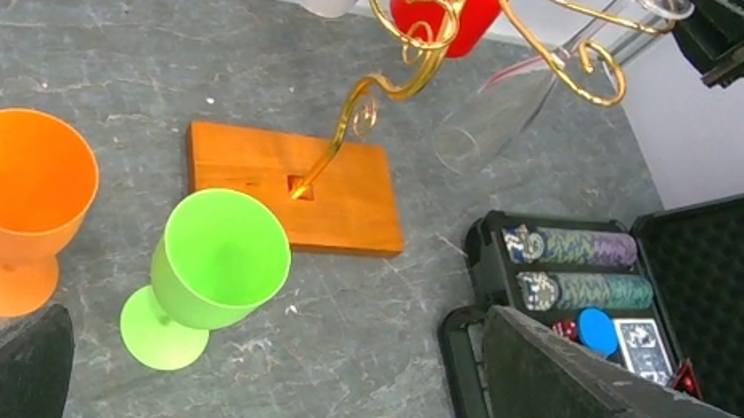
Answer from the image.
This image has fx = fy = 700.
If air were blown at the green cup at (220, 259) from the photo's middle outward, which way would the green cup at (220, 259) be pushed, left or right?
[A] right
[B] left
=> [B] left
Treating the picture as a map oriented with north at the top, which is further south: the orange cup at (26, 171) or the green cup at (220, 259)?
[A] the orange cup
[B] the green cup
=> [B] the green cup
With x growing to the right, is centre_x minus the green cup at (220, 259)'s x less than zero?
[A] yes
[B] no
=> [B] no
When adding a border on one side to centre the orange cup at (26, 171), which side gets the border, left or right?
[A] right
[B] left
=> [B] left
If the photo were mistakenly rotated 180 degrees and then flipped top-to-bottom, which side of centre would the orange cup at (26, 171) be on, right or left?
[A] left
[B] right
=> [B] right
